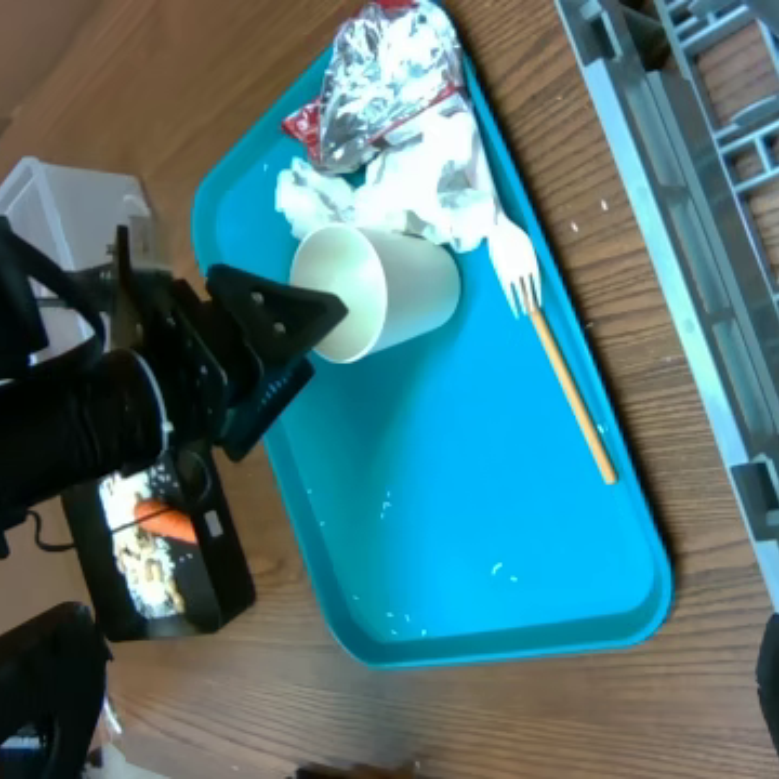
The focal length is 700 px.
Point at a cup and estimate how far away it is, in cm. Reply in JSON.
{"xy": [390, 273], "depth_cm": 36.9}
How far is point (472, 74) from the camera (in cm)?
39.0
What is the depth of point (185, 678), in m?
0.769
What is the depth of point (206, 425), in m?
0.352
